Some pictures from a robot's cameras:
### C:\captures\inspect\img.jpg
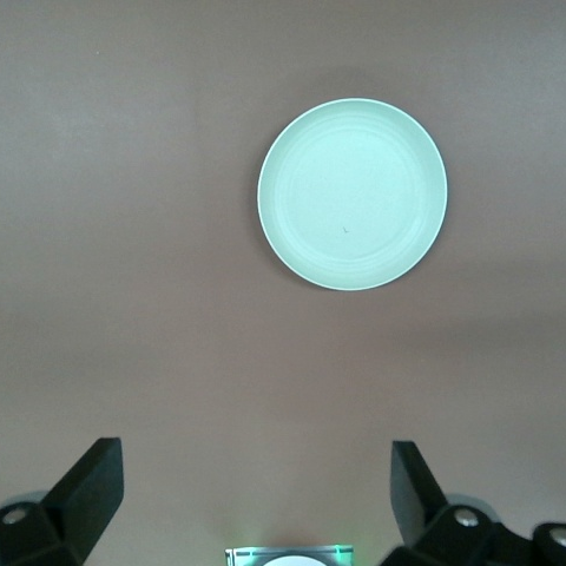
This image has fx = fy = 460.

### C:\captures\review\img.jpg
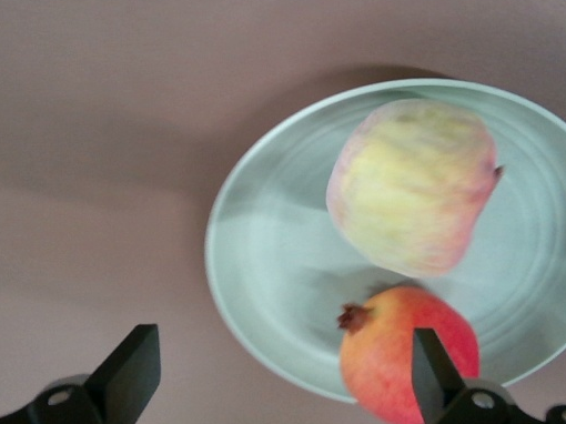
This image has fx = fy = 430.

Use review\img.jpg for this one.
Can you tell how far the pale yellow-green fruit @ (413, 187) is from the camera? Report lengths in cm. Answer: 17.2cm
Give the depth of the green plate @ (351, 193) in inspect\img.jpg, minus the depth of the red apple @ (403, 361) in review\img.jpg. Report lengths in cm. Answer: 33.6cm
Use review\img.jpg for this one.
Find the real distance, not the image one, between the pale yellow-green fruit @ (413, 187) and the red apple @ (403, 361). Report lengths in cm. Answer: 10.6cm
